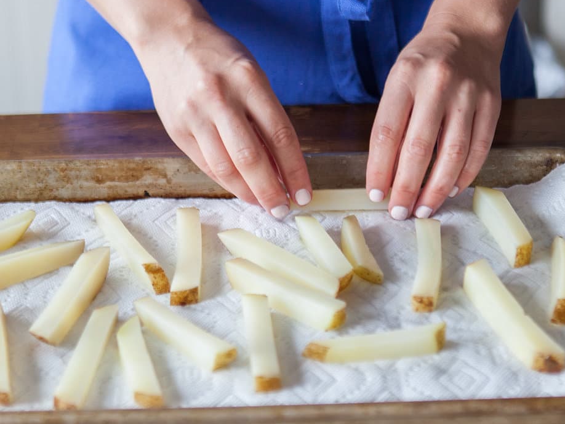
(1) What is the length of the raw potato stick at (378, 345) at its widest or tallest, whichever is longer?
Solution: 85 millimeters
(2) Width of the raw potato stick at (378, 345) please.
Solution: 15 millimeters
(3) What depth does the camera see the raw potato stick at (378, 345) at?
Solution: 829 millimeters
